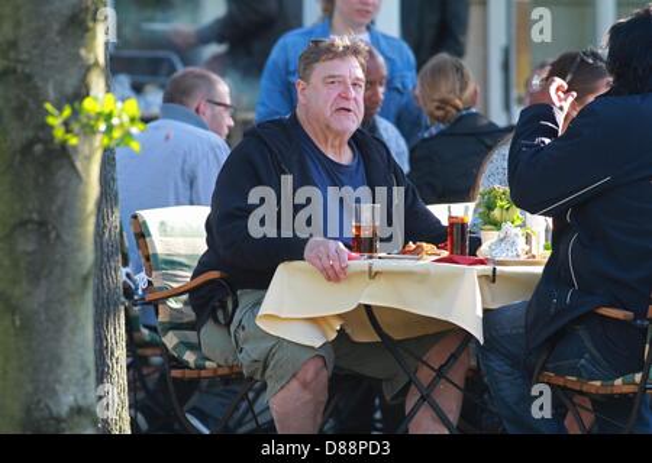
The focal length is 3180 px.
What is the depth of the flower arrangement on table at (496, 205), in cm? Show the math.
Edge pixels: (476, 216), (523, 216)
Real size: about 16.8 cm
Size in the image = 523 - 476 = 47 px
Depth = focal length * real size / size in the image = 3180 * 16.8 / 47 = 1136.7 cm
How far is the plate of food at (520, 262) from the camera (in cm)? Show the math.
Edge pixels: (488, 262), (546, 262)
Real size: about 18.9 cm
Size in the image = 546 - 488 = 58 px
Depth = focal length * real size / size in the image = 3180 * 18.9 / 58 = 1036.2 cm
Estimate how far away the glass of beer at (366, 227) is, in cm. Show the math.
Edge pixels: (366, 203), (364, 255)
Real size: about 17.4 cm
Size in the image = sqrt((366 - 364)^2 + (255 - 203)^2) = 52 px
Depth = focal length * real size / size in the image = 3180 * 17.4 / 52 = 1064.1 cm
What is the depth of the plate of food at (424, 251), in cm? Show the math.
Edge pixels: (401, 250), (447, 251)
Real size: about 15.6 cm
Size in the image = sqrt((447 - 401)^2 + (251 - 250)^2) = 46 px
Depth = focal length * real size / size in the image = 3180 * 15.6 / 46 = 1078.4 cm
